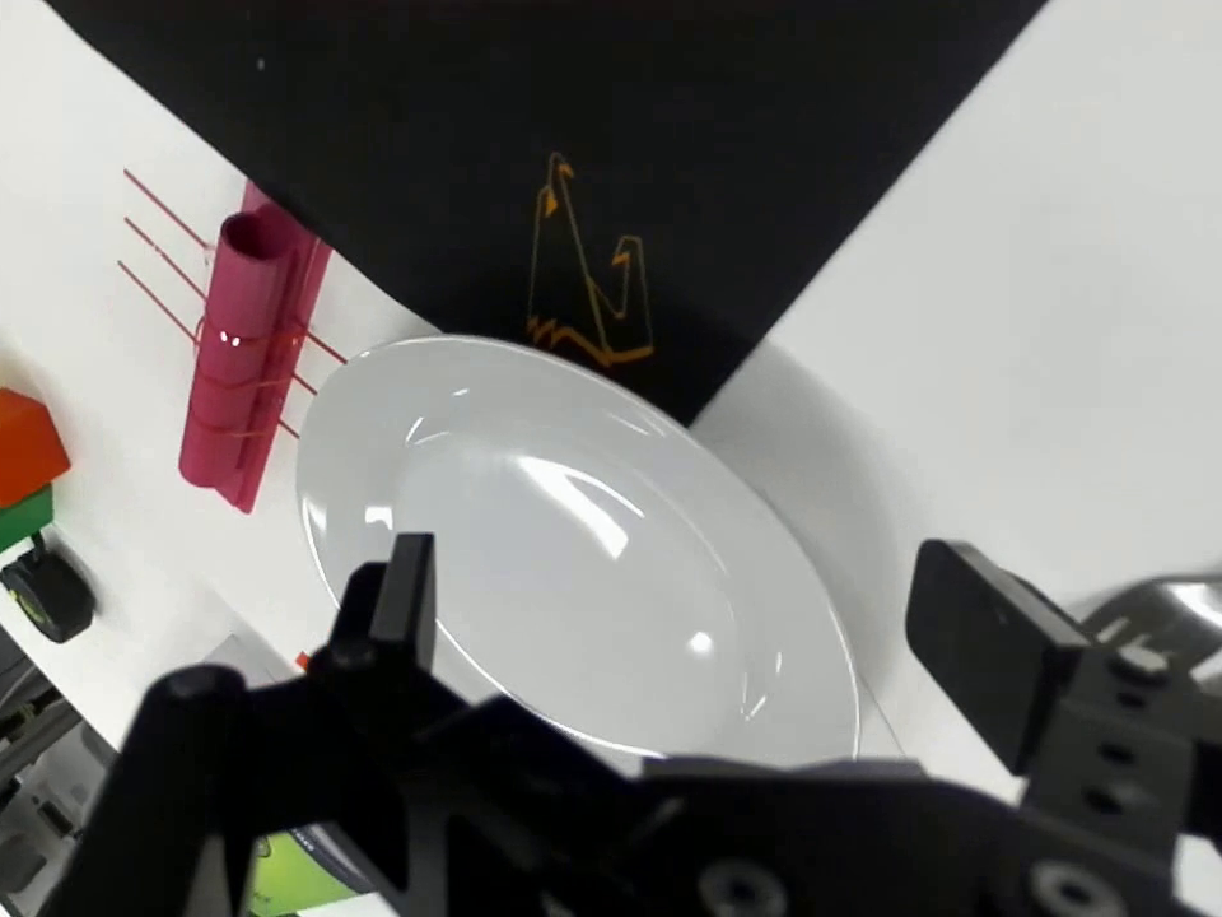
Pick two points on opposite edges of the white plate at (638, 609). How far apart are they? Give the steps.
True span ≈ 22.4 cm
Opposite edges: (302, 435), (855, 680)
Span in pixels = √((855 − 302)² + (680 − 435)²) = 605 px
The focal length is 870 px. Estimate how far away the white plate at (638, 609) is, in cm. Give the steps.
Depth = focal length × true span / span in pixels = 870 × 22.4 / 605 = 32.2 cm
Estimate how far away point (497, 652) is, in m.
0.395
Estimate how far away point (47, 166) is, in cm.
40.6
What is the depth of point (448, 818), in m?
0.089
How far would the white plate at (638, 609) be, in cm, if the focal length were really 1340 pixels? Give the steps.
Depth = focal length × true span / span in pixels = 1340 × 22.4 / 605 = 49.6 cm
